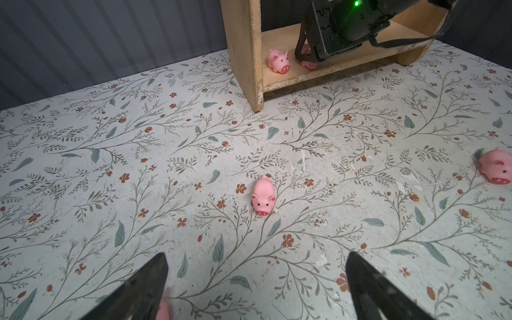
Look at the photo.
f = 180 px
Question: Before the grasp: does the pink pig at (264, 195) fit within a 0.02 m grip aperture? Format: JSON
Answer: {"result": false}

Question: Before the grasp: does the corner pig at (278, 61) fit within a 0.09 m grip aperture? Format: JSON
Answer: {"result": true}

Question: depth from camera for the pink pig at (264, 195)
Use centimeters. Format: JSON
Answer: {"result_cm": 24.1}

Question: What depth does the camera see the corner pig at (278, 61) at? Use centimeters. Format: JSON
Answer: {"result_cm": 31.3}

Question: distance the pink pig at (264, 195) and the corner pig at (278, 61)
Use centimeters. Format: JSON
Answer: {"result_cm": 21.7}

